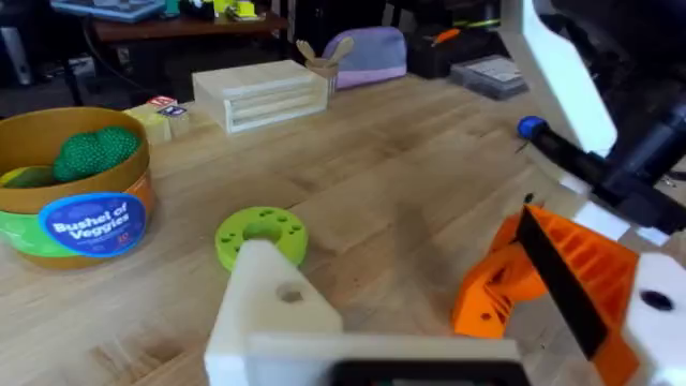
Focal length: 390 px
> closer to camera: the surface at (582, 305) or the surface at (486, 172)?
The surface at (582, 305).
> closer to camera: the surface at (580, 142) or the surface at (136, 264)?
The surface at (580, 142).
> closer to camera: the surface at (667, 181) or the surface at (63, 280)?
The surface at (63, 280).
